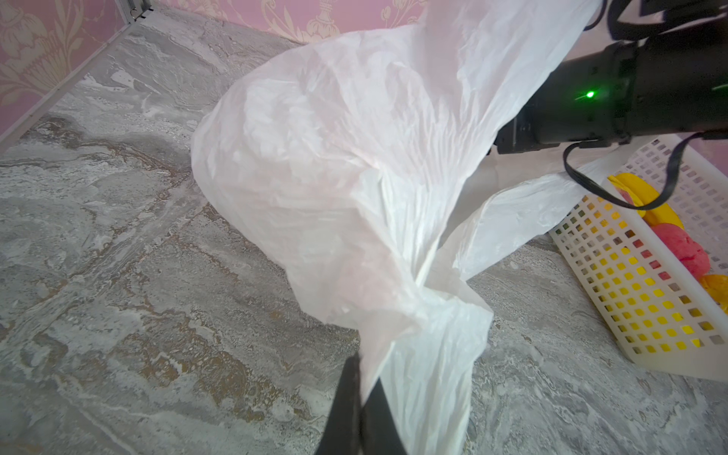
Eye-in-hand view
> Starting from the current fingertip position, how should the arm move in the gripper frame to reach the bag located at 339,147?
0.8 cm left, then 6.3 cm up, then 6.2 cm forward
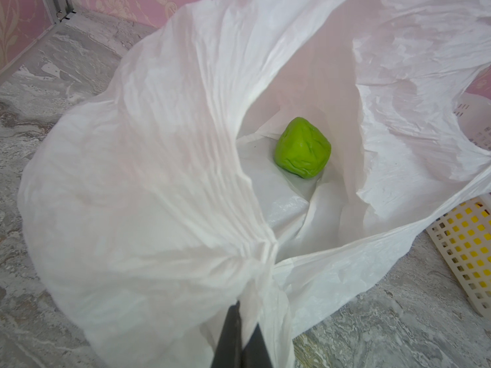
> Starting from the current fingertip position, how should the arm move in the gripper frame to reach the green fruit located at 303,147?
8.5 cm right, then 0.0 cm up, then 22.7 cm forward
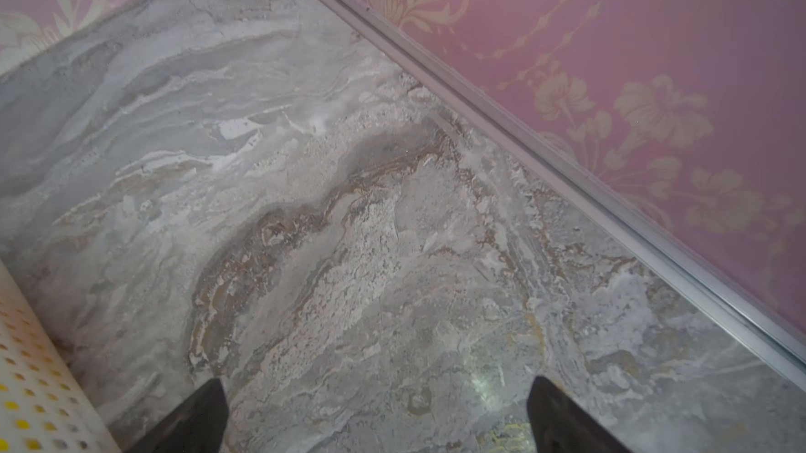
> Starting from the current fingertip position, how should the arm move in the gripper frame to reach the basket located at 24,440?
14.6 cm left, then 4.8 cm down, then 1.6 cm forward
